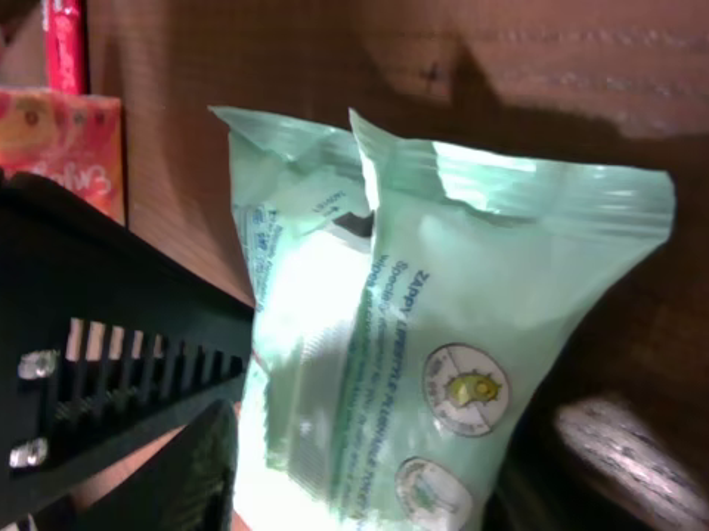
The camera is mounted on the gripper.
Tell me how far into the scene the spot at (593, 232) sits, measured from the camera. (in centimeters) Number only.
6.9

Tell me how far into the scene the spot at (532, 58) sits, measured from the camera. (in centimeters) Number only.
7.7

Tell me how far into the scene the spot at (144, 434) sits, measured from the camera. (in centimeters) Number only.
11.6

Tell me how far into the scene the spot at (80, 463) sits, measured from the camera. (in centimeters) Number only.
10.5

Tell me how far into the scene the spot at (18, 226) sits, measured from the camera. (in centimeters) Number only.
8.9

